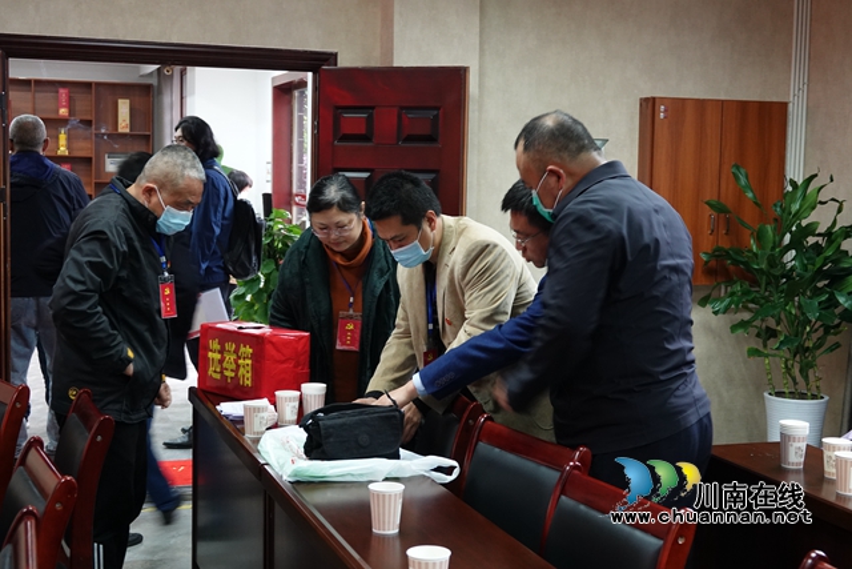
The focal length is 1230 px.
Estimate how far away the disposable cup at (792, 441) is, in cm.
319.2
